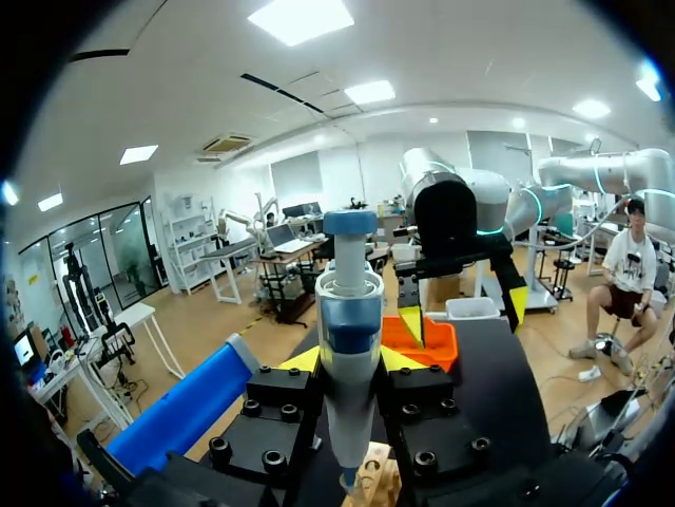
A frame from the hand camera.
less depth (the spot at pixel (232,360) vs the spot at pixel (467,160))	The spot at pixel (232,360)
less depth (the spot at pixel (481,210) vs the spot at pixel (427,144))	The spot at pixel (481,210)
less depth (the spot at pixel (181,290) vs the spot at pixel (218,188))	The spot at pixel (181,290)
estimated 3D distance, the spot at pixel (427,144) to the spot at pixel (232,360)	5.32 meters
